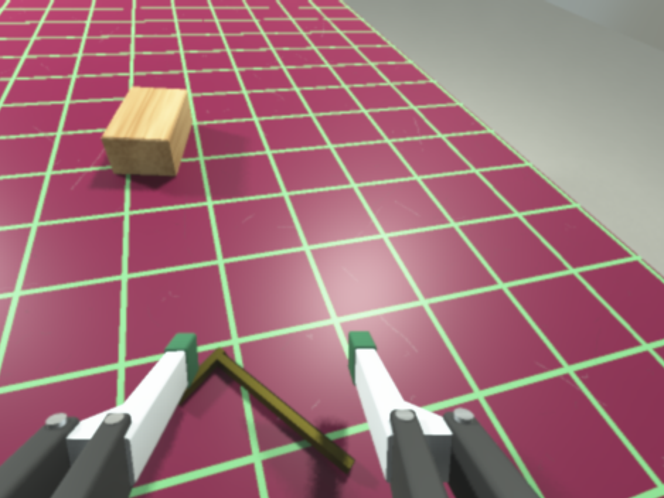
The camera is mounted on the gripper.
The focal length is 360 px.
1. gripper-frame offset to the point at (455, 170)? Answer in a sentence.
The point at (455, 170) is 139 mm right, 78 mm up and 161 mm forward.
2. Is the gripper more to the left than the block at (149, 132) is?
No.
3. What forward distance along the tool axis separates the fingertips from the point at (135, 128)? Tell me briefly.
About 120 mm along the axis.
4. Which way must you shift to be aligned with the point at (135, 128): left or right? Tell me briefly.
Looks like left.
5. how far do I still have to push forward to be even with the block at (149, 132)
Tell me briefly.
About 117 mm.
6. To line the tool tip up with the hex key at (272, 405), do you move up or down in the image? Tell me briefly.
Needs to go down.
